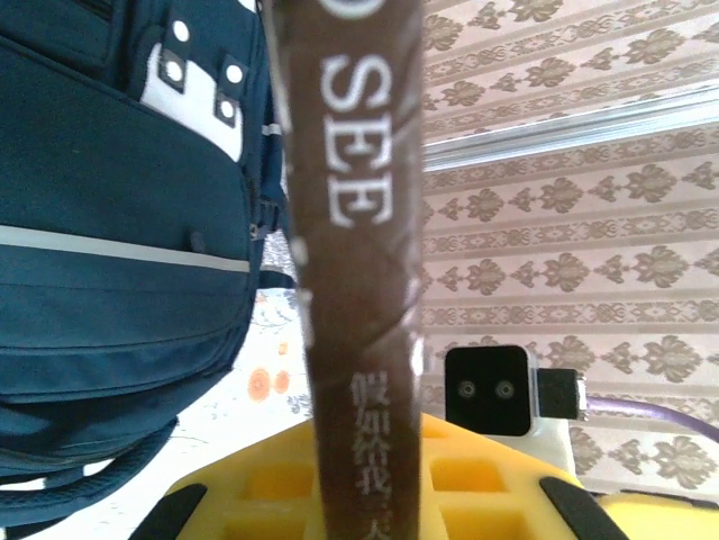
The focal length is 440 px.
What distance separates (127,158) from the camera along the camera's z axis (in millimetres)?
282

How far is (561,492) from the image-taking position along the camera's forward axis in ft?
0.194

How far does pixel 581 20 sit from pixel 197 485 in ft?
2.285

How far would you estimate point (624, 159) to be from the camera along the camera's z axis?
2.407ft

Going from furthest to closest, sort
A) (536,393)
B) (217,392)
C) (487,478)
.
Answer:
(217,392) > (536,393) > (487,478)

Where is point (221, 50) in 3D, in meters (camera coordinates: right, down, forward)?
(-0.122, -0.191, 0.375)

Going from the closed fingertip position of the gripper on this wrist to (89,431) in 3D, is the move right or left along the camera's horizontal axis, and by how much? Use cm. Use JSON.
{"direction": "left", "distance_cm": 15.9}

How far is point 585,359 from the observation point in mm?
681

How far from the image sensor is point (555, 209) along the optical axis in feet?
2.510

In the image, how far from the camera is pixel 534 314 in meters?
0.735

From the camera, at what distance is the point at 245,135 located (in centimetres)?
40.8

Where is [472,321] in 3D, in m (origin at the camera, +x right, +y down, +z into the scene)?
(0.194, 0.090, 0.779)

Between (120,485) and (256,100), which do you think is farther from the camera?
(256,100)

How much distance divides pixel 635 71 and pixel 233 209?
63.8 cm

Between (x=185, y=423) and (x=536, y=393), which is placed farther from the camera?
(x=185, y=423)

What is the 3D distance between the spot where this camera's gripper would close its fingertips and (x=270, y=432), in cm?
42.6

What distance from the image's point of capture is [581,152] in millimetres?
770

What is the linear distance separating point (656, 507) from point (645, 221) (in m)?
0.720

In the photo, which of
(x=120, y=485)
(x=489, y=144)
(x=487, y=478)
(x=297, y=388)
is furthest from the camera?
(x=489, y=144)

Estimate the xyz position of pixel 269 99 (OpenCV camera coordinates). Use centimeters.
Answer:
(-9.7, -17.6, 44.9)

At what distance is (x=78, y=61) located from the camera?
0.259 meters

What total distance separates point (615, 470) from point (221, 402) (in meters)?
0.547

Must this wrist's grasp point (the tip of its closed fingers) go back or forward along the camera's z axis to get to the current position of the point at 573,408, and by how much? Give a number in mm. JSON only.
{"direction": "forward", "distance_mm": 100}

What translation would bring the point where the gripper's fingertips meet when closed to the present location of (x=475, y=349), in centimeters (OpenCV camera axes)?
(5.3, 0.4, 12.1)

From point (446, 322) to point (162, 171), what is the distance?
59.6cm

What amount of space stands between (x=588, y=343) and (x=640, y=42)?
0.440 meters

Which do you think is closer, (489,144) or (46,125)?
(46,125)
